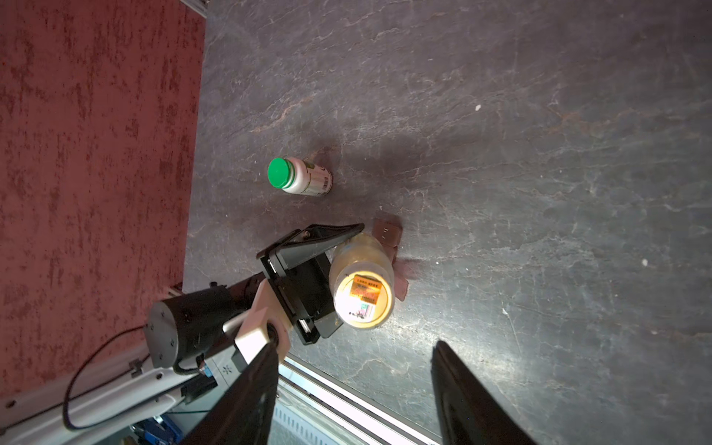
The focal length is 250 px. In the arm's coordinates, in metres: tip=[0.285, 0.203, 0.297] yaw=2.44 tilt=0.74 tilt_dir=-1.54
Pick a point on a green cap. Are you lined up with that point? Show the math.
Green cap: pixel (280, 170)
Spot straight below the gripper: (458, 266)
Offset right in the image ≈ -0.213 m
Offset up in the image ≈ 0.126 m
Image right, in the arm's axes = (cos(yaw), sin(yaw)) = (cos(2.44), sin(2.44)) = (-0.764, 0.645)
Image up, in the arm's axes = (-sin(yaw), cos(yaw)) = (-0.645, -0.764)
Move = offset right × image right + offset up × image up = -0.213 × (-0.764, 0.645) + 0.126 × (-0.645, -0.764) = (0.081, -0.234) m
New position = tip + move = (0.285, 0.203) + (0.081, -0.234) = (0.366, -0.031) m
Length of the move = √(0.081² + (-0.234)²) = 0.248 m
Lined up (within 0.02 m)? 0.248 ≥ 0.02, so no
